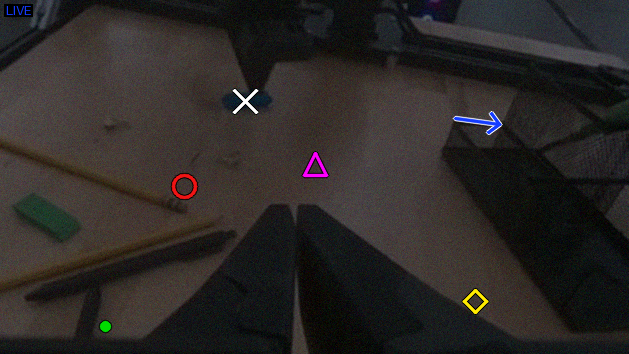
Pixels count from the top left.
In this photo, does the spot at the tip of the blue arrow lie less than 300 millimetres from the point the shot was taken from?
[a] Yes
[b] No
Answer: b
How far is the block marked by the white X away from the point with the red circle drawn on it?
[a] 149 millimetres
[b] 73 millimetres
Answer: a
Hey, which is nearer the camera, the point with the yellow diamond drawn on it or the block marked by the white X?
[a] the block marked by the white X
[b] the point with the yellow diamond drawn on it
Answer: b
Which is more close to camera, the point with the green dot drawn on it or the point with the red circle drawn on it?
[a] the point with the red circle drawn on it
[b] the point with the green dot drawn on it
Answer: b
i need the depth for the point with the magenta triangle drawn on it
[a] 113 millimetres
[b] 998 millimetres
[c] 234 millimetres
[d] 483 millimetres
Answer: d
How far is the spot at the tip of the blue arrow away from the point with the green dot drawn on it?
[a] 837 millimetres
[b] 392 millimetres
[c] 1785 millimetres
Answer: b
